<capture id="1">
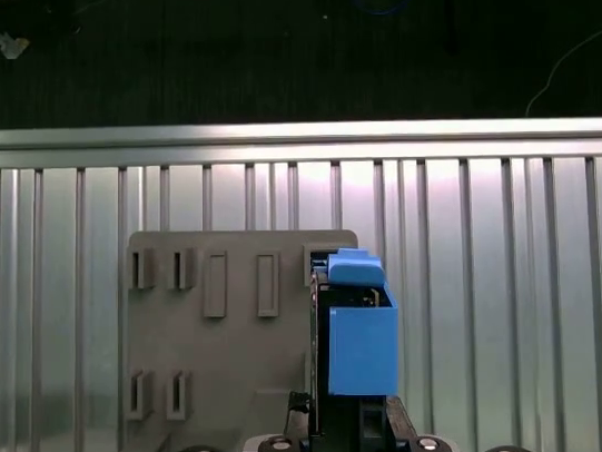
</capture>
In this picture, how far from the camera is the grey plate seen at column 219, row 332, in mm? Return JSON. {"value_mm": 395}
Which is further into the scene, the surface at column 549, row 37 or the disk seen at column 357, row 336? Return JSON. {"value": "surface at column 549, row 37"}
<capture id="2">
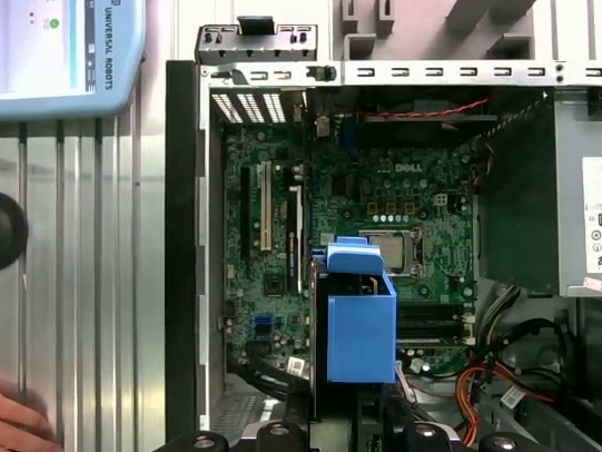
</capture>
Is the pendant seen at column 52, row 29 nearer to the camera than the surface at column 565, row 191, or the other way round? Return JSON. {"value": "surface at column 565, row 191"}
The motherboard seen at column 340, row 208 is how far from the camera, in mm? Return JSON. {"value_mm": 431}
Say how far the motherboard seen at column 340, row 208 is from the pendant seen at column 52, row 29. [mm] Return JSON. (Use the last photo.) {"value_mm": 332}
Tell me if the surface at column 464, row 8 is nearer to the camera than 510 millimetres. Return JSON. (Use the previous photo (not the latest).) {"value": false}
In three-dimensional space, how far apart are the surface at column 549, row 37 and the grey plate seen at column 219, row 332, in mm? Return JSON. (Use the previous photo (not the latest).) {"value_mm": 1273}
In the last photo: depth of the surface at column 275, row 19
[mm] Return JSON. {"value_mm": 458}
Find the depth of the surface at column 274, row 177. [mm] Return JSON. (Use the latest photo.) {"value_mm": 431}
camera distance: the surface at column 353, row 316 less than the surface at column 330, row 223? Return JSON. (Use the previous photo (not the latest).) {"value": true}
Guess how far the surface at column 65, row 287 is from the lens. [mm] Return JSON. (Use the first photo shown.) {"value_mm": 410}
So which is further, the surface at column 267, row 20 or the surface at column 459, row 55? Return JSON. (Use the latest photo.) {"value": "surface at column 459, row 55"}
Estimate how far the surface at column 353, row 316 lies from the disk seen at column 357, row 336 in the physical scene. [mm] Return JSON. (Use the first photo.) {"value_mm": 6}
